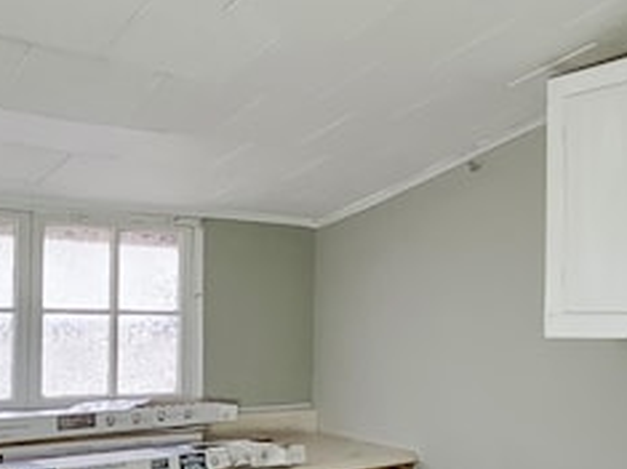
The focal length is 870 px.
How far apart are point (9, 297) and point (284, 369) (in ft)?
4.02

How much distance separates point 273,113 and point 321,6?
0.60 metres

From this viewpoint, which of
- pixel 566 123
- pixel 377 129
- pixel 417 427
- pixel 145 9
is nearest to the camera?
pixel 145 9

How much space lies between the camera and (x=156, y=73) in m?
2.32

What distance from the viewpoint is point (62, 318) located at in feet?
11.1

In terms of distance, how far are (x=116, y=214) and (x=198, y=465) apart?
3.76ft

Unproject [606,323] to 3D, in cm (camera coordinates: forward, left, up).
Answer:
(230, -79, -24)

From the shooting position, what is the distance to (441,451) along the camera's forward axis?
10.8ft

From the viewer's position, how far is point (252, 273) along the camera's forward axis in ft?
12.5

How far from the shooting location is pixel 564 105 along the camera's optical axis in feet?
8.06

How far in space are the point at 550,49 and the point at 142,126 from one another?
1.19 metres

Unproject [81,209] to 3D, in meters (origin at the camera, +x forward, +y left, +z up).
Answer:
(3.40, 0.89, 0.09)

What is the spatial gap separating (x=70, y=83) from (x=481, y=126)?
1355 mm

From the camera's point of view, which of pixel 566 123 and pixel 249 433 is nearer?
pixel 566 123

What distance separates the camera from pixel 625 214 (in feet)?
7.49

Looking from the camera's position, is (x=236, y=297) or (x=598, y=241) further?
(x=236, y=297)

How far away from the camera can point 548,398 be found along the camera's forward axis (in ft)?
9.49

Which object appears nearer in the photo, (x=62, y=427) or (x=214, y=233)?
(x=62, y=427)

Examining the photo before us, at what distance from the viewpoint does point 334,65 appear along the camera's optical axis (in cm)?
237

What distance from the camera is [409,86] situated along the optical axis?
2548mm

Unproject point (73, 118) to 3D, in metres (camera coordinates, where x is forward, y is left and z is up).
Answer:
(2.51, 0.67, 0.32)

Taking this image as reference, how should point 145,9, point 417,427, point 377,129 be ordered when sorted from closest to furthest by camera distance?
point 145,9 → point 377,129 → point 417,427

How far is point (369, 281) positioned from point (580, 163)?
1.43 meters
